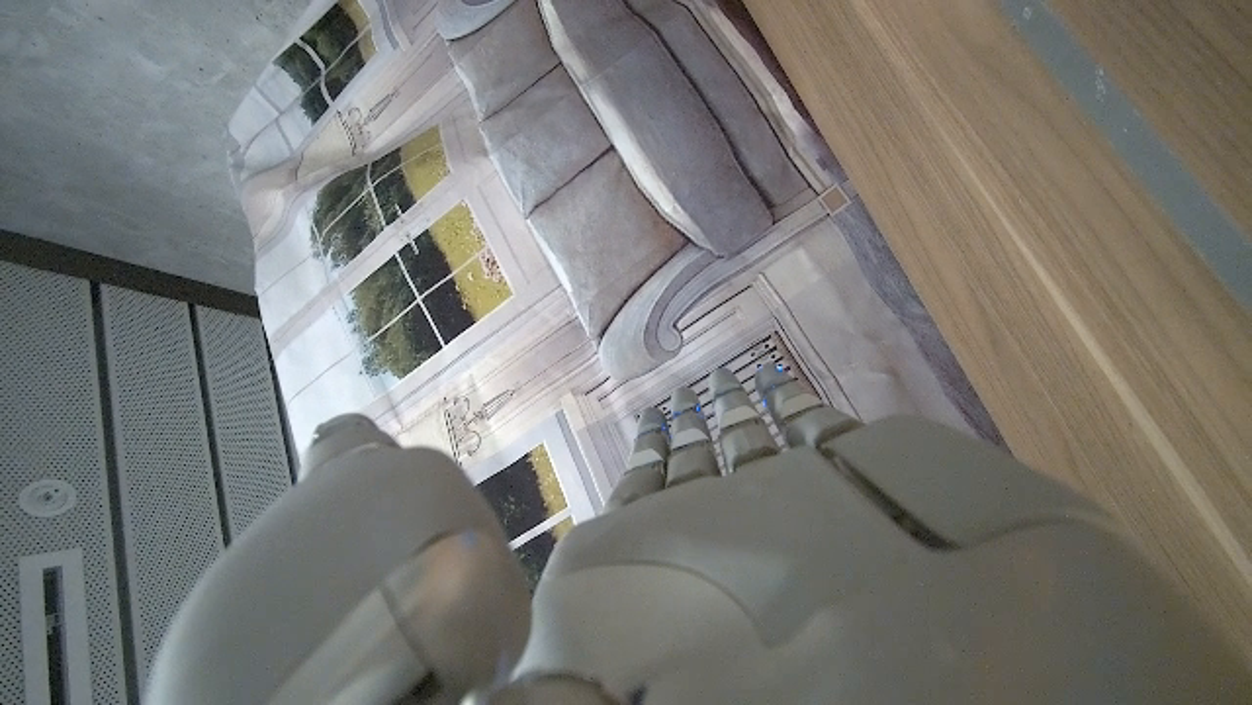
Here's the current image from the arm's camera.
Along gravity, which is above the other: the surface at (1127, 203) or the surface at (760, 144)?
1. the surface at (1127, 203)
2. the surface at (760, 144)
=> 2. the surface at (760, 144)
